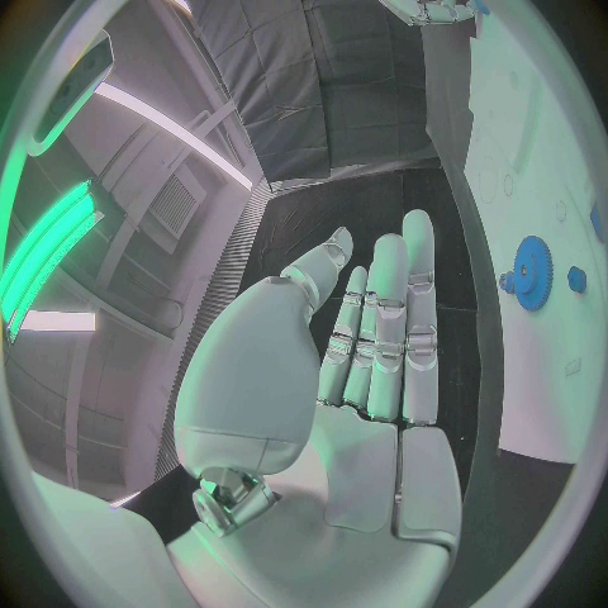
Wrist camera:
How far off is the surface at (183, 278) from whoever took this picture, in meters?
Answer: About 1.304 meters.
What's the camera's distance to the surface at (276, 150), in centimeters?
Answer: About 102.6 centimeters.
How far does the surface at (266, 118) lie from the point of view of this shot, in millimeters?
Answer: About 849 millimeters.
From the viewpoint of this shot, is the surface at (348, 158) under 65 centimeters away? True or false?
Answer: False.
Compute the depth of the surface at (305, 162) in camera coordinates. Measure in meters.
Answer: About 1.073 meters.
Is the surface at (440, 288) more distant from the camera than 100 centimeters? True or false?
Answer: False.
